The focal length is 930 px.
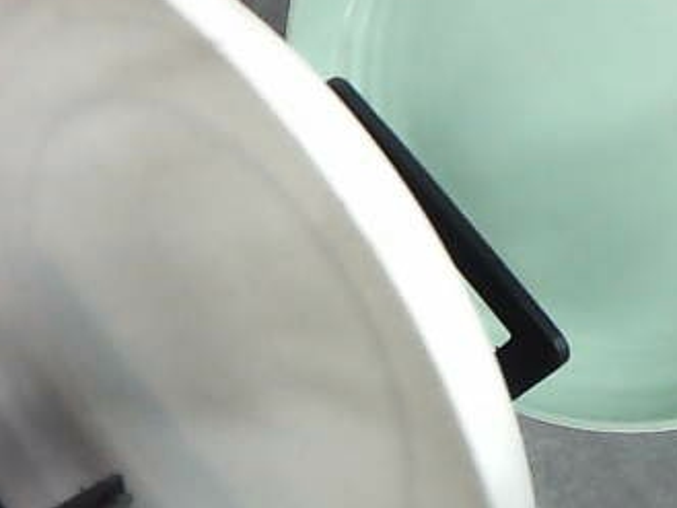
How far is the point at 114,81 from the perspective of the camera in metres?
0.191

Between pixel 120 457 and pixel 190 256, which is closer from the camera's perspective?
pixel 190 256

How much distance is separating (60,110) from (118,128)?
1.7 cm

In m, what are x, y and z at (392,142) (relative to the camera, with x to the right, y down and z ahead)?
(0.016, -0.033, 0.281)

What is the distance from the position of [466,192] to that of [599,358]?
0.240 ft

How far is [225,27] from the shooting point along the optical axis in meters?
0.127

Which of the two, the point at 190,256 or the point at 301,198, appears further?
the point at 190,256

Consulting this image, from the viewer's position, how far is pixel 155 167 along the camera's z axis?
19.8 centimetres

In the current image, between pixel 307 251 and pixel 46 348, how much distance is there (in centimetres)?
11.3

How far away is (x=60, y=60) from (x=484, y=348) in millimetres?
113

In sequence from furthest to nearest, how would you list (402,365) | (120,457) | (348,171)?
(120,457)
(402,365)
(348,171)

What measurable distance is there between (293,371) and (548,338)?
0.319 feet

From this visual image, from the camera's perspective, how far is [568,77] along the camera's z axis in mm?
296

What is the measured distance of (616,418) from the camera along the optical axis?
28.7 centimetres

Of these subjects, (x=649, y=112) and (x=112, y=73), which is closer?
(x=112, y=73)

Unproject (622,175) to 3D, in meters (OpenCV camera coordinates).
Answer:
(0.090, -0.025, 0.290)

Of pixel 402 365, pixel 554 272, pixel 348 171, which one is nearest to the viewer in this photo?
pixel 348 171

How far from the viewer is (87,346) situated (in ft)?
0.819

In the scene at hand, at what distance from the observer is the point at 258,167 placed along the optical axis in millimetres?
175

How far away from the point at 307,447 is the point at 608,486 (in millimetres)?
170

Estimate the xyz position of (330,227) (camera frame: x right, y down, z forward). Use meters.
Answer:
(-0.001, -0.005, 0.165)

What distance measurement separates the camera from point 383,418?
179mm

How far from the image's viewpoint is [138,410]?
0.247 m
